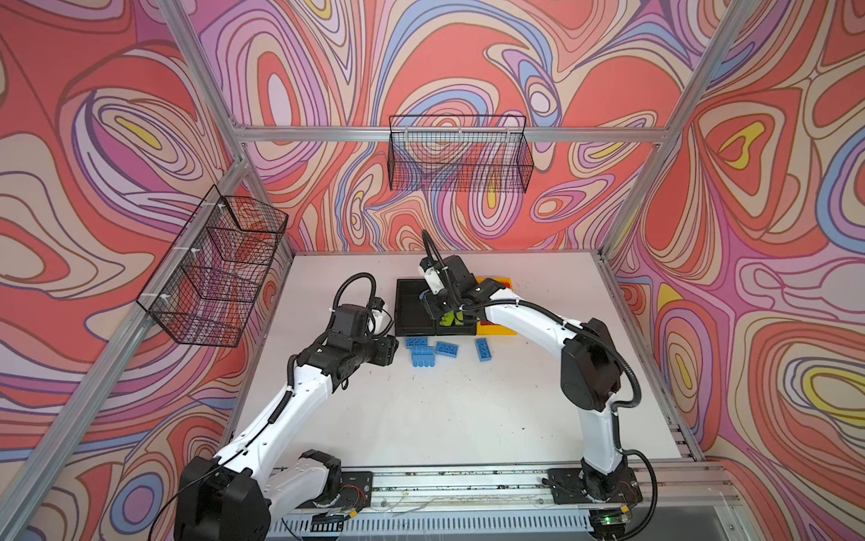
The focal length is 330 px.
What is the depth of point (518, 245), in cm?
128.3
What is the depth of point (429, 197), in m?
1.122
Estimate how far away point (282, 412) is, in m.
0.472
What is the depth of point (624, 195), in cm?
110.8
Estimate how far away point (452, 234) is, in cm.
123.5
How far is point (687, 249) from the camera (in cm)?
87.2
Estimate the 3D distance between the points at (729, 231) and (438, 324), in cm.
73.9
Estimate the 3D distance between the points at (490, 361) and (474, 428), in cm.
19.3
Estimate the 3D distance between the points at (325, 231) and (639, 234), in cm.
108.3
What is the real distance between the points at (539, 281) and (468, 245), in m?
0.301
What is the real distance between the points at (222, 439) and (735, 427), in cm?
123.6
